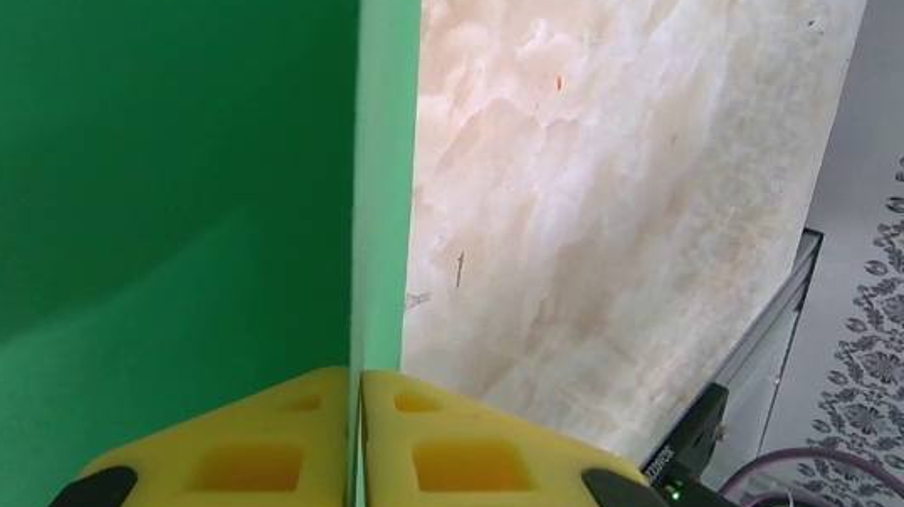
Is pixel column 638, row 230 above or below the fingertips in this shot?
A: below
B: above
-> B
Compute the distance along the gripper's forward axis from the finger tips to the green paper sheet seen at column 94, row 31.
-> 2.0 cm
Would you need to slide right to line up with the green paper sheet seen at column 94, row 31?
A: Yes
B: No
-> B
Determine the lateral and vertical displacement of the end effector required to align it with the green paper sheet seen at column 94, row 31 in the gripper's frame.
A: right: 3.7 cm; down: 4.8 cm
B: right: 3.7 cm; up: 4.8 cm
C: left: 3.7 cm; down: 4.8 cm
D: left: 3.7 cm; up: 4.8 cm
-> D
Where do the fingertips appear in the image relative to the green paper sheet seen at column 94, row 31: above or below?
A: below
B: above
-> A
